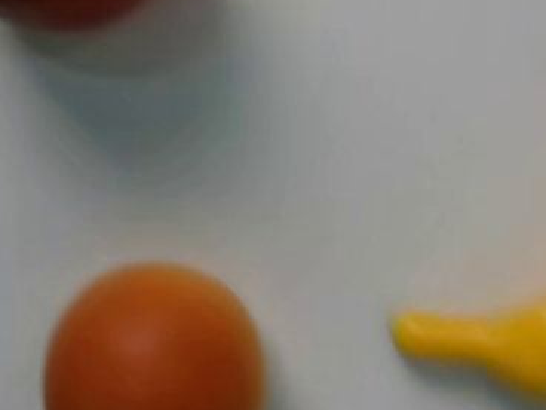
- In three-dimensional space, how far apart are the point at [184, 168] and the point at [187, 72]? (in millimetres) A rough figure will do.
- 31 millimetres
- In three-dimensional space, how far apart are the point at [97, 225] and the point at [379, 2]? (in millimetres) A rough figure will do.
- 117 millimetres
- In three-dimensional space, how far apart are the point at [536, 308] and the point at [113, 312]? (in millimetres) A rough figure will do.
- 133 millimetres
- What's the range from the camera to the point at [63, 277]? (in millimetres) A rough figure will do.
- 300 millimetres
- So how far away from us is the point at [113, 312] in this picture? (in millimetres) A rough figure will do.
- 256 millimetres
- depth of the point at [536, 308]
(in millimetres) A rough figure will do.
- 291 millimetres
- Under 600 millimetres from the camera, the point at [187, 72]? Return a boolean.
- true
